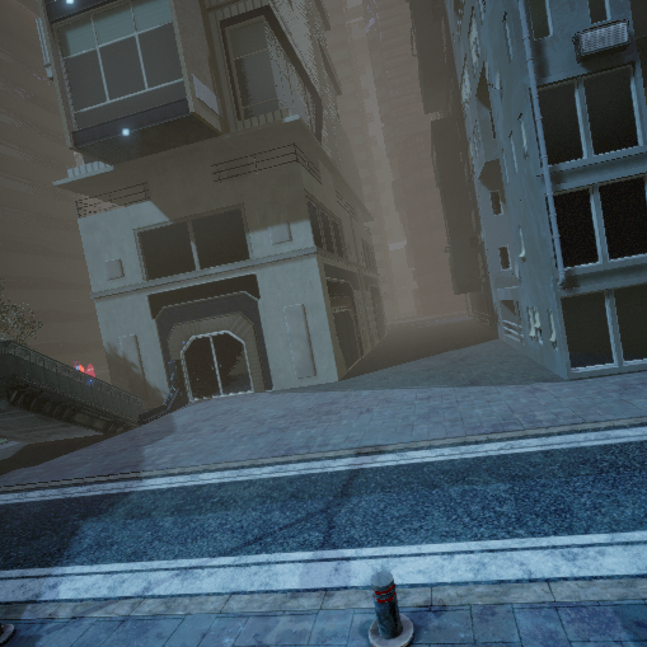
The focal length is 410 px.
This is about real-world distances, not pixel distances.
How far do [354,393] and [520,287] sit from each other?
7810 mm

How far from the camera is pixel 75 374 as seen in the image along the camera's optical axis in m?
15.3

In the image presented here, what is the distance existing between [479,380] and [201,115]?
598 inches

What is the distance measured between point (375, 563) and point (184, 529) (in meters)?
3.77

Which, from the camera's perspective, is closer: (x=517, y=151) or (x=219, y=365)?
(x=517, y=151)

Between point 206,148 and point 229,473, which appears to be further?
point 206,148

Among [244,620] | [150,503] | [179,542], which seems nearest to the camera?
[244,620]

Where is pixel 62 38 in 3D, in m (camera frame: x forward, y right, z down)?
(18.42, -11.01, -12.13)

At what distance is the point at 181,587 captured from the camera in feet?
18.5

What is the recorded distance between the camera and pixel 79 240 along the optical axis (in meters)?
42.2

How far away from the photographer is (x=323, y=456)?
9454mm

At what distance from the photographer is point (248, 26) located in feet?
64.3

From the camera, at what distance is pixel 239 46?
19.8 m

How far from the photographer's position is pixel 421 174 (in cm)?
5828

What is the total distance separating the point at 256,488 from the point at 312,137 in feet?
56.4

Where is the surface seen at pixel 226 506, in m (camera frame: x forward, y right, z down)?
(7.87, -1.81, 3.49)

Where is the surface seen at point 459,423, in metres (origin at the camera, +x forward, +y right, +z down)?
(9.70, 3.36, 2.46)

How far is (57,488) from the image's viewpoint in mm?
11253

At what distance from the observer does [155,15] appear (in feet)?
56.6

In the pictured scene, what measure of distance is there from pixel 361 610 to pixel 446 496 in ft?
8.62

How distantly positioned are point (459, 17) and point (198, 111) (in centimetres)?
1335

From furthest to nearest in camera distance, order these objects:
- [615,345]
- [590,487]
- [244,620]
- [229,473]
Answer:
[615,345] → [229,473] → [590,487] → [244,620]

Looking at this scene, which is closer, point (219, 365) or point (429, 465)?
point (429, 465)
